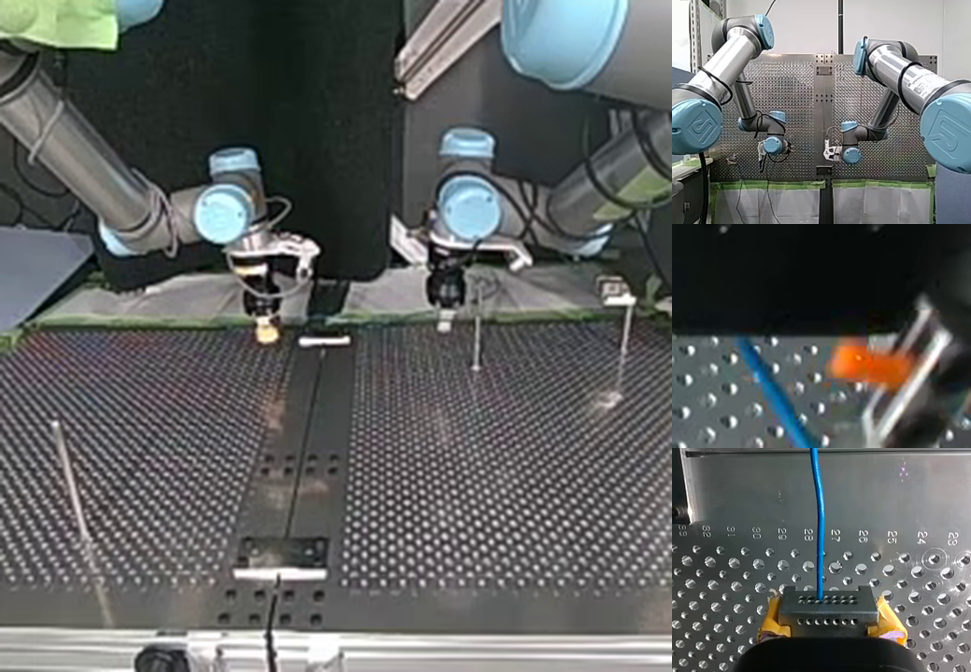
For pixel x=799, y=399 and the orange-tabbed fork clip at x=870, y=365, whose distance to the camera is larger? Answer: pixel x=799, y=399
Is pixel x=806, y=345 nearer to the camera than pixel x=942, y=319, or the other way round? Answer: pixel x=942, y=319
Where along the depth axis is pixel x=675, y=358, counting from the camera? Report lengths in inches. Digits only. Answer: 11.6
